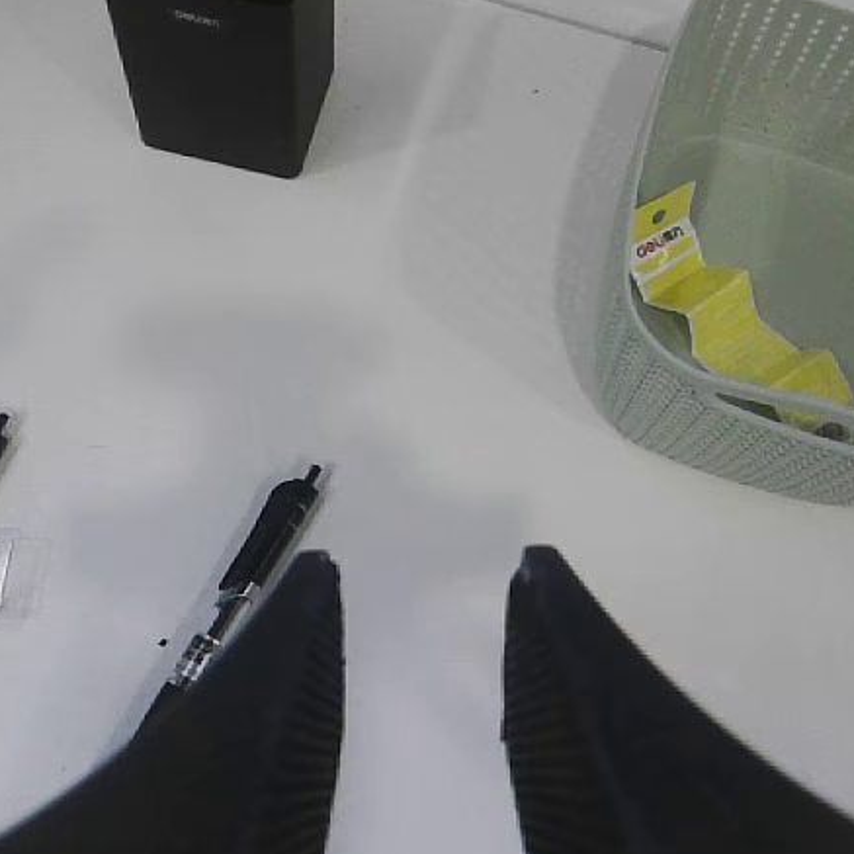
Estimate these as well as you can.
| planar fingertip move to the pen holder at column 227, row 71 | left 7.1 cm, then up 2.5 cm |
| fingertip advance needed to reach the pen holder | 30.2 cm |
